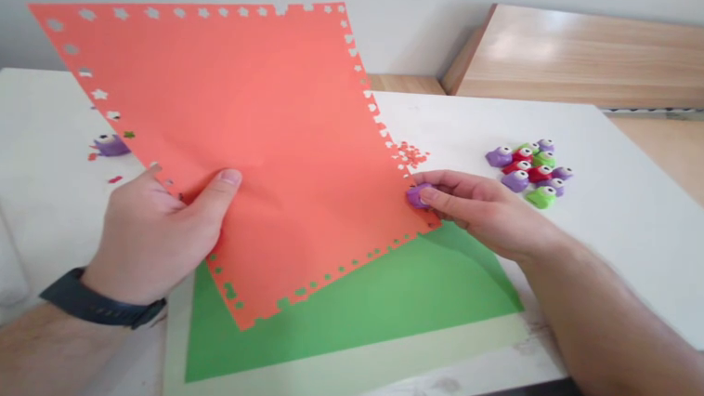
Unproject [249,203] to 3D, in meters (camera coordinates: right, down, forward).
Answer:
(-0.084, 0.004, 0.245)

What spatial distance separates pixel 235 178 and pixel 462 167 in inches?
12.00

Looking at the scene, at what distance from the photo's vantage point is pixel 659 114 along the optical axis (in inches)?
50.81

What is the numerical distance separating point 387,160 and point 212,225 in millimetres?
177

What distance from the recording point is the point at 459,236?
31.3 cm

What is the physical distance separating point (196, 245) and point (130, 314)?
0.061 m

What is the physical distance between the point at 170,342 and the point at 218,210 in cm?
14.3

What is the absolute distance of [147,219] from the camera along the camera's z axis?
0.191m

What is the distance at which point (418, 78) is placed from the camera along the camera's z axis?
98.5 centimetres

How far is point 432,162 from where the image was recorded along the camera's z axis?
0.400 meters

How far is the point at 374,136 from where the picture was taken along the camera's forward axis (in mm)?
287

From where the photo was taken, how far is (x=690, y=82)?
4.080ft

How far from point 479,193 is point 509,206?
0.114ft

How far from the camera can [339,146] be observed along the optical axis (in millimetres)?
273

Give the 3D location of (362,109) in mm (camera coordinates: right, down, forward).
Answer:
(11, -116, 274)

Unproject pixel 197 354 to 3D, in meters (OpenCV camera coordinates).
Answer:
(-0.117, 0.154, 0.241)

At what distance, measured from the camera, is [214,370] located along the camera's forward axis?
238 mm
